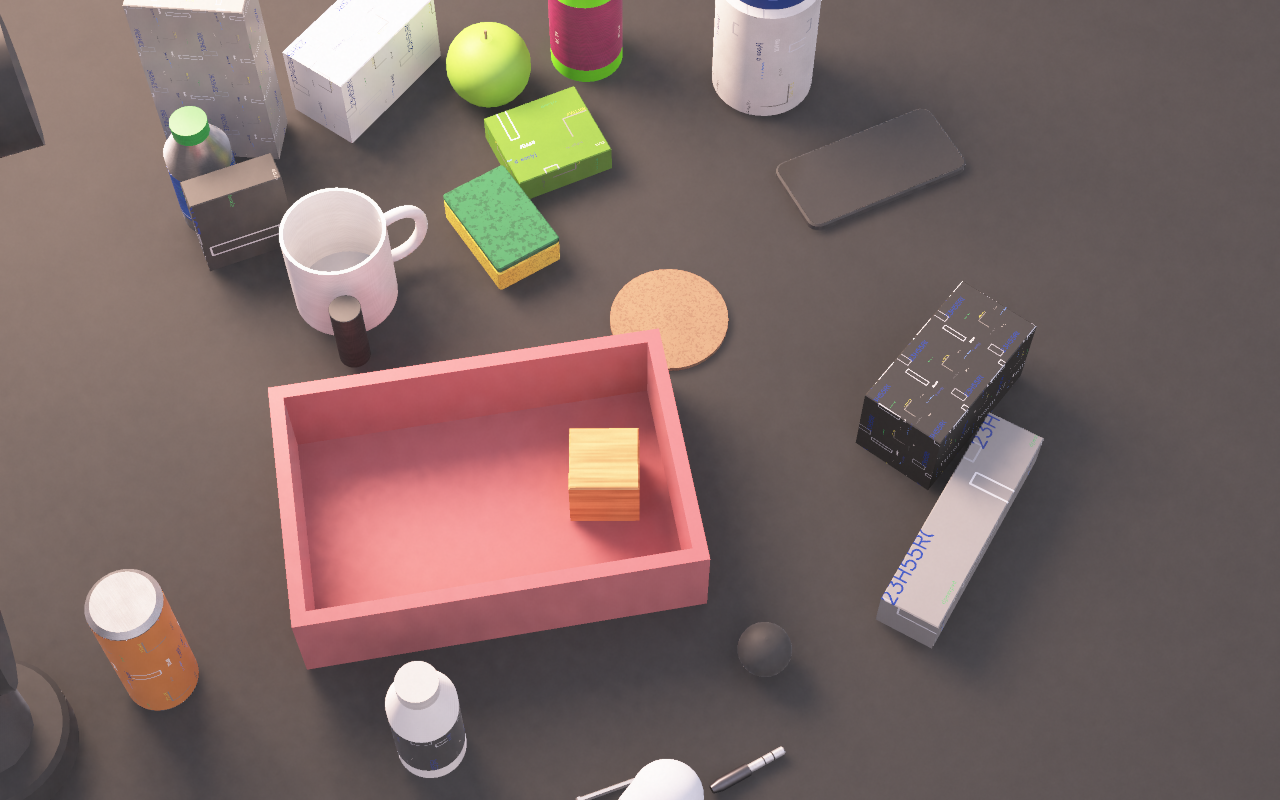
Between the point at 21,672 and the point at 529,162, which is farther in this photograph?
the point at 529,162

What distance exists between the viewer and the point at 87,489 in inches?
59.74

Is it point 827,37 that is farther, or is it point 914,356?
point 827,37

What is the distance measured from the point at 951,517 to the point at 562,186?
0.45 m

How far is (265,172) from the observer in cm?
156.3

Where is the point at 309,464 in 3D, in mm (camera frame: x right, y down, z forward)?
(-257, 50, 1526)

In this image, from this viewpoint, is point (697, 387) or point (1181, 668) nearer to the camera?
point (1181, 668)

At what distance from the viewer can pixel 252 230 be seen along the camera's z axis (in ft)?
5.25

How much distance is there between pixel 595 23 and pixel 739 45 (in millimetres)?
127

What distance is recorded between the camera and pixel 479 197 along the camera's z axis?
162.2 centimetres

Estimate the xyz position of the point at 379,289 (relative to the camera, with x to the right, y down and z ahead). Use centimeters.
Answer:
(-20.8, -8.8, 156.2)

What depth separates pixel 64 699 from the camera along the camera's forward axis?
4.578 ft

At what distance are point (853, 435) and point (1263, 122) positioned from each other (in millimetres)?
488

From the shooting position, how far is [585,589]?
141.0 cm

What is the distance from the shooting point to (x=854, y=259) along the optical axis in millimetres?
1629

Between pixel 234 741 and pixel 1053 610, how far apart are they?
2.004 ft

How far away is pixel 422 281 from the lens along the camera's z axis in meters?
1.62
